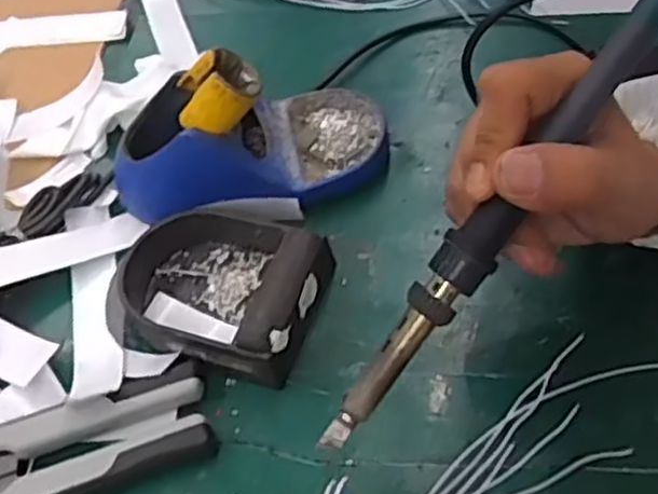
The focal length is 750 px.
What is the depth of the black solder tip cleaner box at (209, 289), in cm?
39.8
